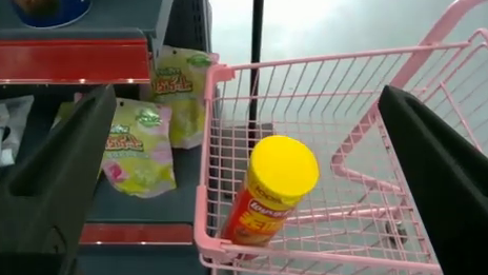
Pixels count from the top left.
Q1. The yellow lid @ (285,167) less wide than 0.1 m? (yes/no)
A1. yes

